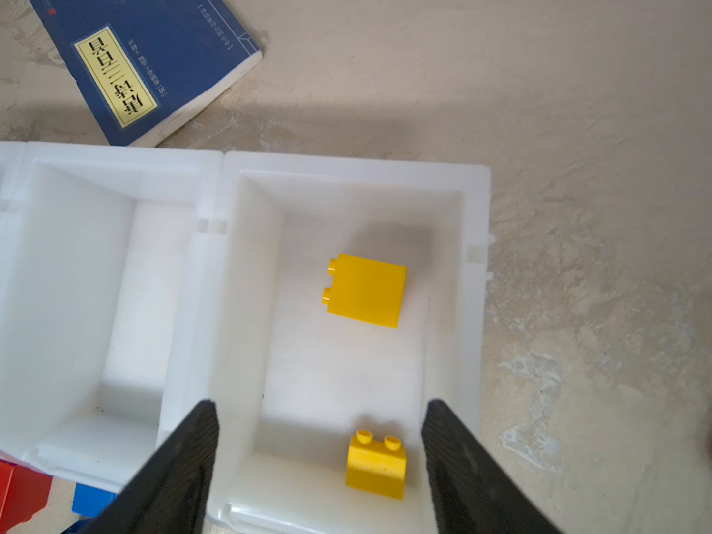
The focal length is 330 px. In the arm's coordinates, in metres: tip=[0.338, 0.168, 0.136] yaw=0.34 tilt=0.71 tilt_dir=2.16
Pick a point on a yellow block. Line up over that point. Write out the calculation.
Yellow block: pixel (367, 291)
Spot straight below the gripper: (357, 363)
Gap right in the image ≈ 0.010 m
Gap up in the image ≈ 0.039 m
Image right, in the arm's axes = (cos(yaw), sin(yaw)) = (cos(0.34), sin(0.34)) = (0.943, 0.333)
Image up, in the arm's axes = (-sin(yaw), cos(yaw)) = (-0.333, 0.943)
Move = gap right × image right + gap up × image up = 0.010 × (0.943, 0.333) + 0.039 × (-0.333, 0.943) = (-0.004, 0.040) m
Target = tip + move = (0.338, 0.168) + (-0.004, 0.040) = (0.334, 0.208) m
Distance to move = √((-0.004)² + 0.040²) = 0.040 m
Lined up to begin with (within 0.02 m)? 0.040 ≥ 0.02, so no
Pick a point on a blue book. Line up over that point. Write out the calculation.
Blue book: pixel (150, 39)
Spot straight below the gripper: (357, 363)
Gap right in the image ≈ -0.157 m
Gap up in the image ≈ 0.230 m
Image right, in the arm's axes = (cos(yaw), sin(yaw)) = (cos(0.34), sin(0.34)) = (0.943, 0.333)
Image up, in the arm's axes = (-sin(yaw), cos(yaw)) = (-0.333, 0.943)
Move = gap right × image right + gap up × image up = -0.157 × (0.943, 0.333) + 0.230 × (-0.333, 0.943) = (-0.225, 0.165) m
Target = tip + move = (0.338, 0.168) + (-0.225, 0.165) = (0.113, 0.333) m
Distance to move = √((-0.225)² + 0.165²) = 0.279 m
Lined up to begin with (within 0.02 m)? 0.279 ≥ 0.02, so no
